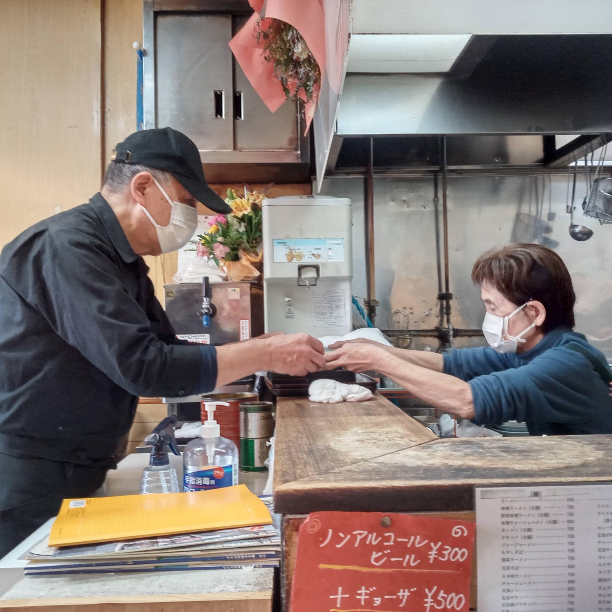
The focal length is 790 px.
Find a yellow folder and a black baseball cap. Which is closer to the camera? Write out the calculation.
Yellow folder: pixel (155, 516), depth: about 118.4 cm
Black baseball cap: pixel (171, 161), depth: about 153.9 cm
Compare the depths: 118.4 < 153.9
Answer: yellow folder
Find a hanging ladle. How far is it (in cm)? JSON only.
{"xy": [576, 227], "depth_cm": 250.1}
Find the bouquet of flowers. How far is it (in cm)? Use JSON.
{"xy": [235, 236], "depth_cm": 227.1}
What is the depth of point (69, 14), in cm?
284.2
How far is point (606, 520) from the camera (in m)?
1.06
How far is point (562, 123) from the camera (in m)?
1.84
